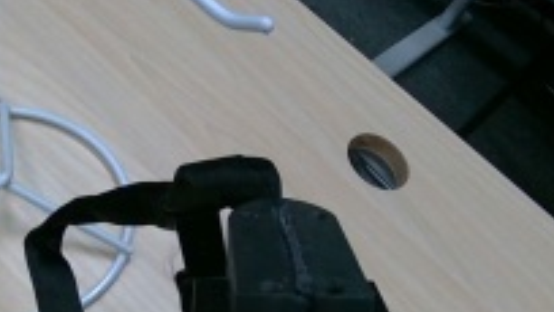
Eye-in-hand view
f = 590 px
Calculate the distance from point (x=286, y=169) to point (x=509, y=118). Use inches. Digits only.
55.9

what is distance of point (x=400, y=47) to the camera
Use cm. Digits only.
162.7

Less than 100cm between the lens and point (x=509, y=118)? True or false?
false

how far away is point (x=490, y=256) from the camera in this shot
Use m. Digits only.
0.424

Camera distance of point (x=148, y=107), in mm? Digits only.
387

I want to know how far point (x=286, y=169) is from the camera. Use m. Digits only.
0.399

